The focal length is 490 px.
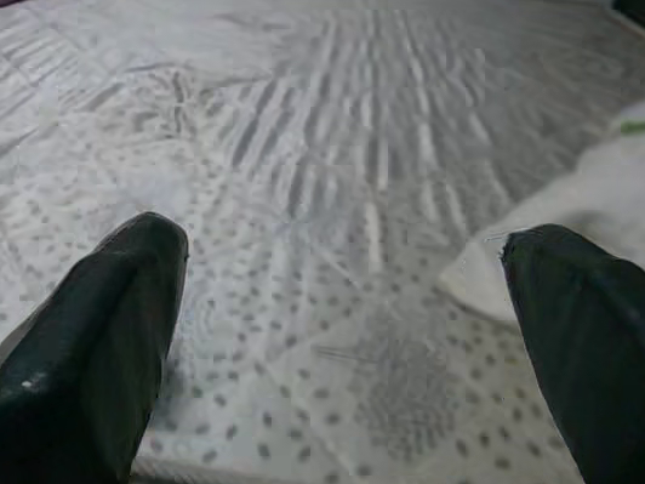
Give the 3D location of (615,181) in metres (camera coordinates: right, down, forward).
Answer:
(0.194, -0.040, 0.331)

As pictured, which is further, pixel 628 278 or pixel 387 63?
pixel 387 63

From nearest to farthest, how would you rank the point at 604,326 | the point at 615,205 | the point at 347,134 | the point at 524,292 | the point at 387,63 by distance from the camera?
the point at 604,326, the point at 524,292, the point at 615,205, the point at 347,134, the point at 387,63

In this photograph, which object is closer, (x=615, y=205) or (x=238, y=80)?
(x=615, y=205)

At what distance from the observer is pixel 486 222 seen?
0.47 m

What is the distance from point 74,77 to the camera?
24.11 inches

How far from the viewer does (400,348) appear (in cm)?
33.6

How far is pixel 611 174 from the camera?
340 millimetres

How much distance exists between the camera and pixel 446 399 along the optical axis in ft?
1.02

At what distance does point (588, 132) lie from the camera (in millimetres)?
659

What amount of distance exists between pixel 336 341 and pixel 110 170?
278 millimetres

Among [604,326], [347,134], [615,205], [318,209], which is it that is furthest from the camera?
[347,134]

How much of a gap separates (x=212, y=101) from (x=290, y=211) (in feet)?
0.79

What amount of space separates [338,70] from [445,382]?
20.93 inches

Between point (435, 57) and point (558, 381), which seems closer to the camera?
point (558, 381)

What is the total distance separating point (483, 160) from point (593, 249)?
504mm

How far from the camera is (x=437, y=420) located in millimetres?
298

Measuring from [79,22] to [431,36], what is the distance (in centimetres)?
61.1

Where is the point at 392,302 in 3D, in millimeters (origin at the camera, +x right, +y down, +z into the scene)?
(51, 45, 368)

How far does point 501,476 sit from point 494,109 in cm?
52.8

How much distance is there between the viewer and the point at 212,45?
0.75 metres

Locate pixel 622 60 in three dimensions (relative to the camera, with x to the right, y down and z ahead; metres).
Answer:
(0.569, -0.345, 0.936)

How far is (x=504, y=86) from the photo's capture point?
0.75 meters
